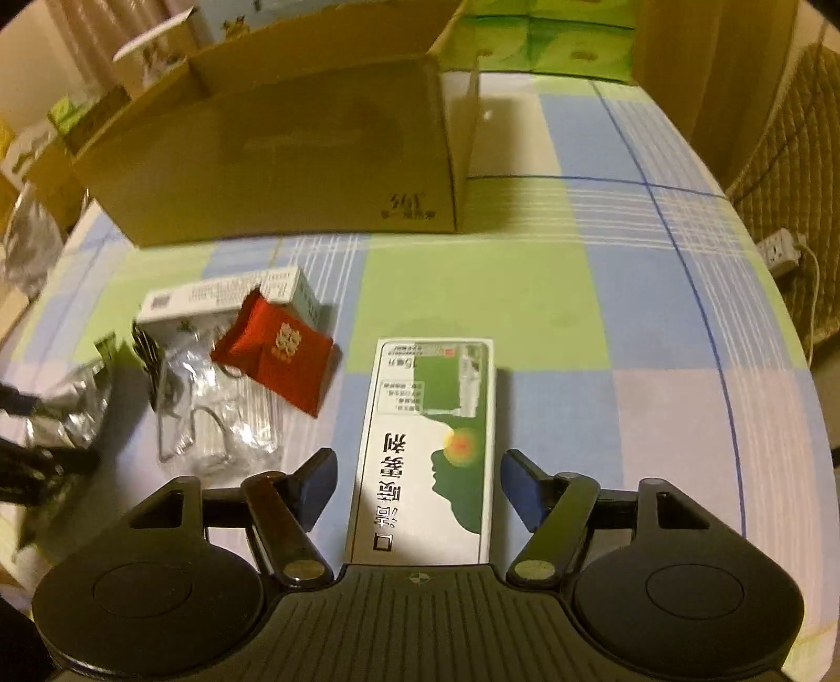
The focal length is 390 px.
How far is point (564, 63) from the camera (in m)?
0.350
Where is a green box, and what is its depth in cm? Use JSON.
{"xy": [431, 446], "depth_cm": 12.9}
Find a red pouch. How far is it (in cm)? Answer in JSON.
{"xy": [276, 357], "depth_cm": 18.8}
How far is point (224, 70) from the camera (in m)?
0.317
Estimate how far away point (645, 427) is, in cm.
17.8
